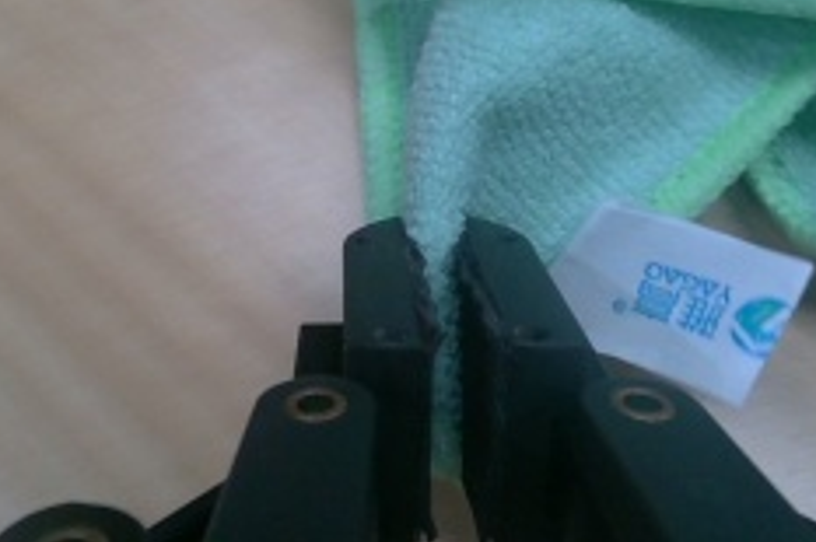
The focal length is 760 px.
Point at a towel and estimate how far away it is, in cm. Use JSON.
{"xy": [681, 1], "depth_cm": 9.6}
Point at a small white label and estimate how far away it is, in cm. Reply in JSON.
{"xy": [681, 295], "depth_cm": 9.0}
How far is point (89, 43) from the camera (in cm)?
14.5
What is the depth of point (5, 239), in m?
0.130
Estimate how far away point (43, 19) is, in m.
0.150
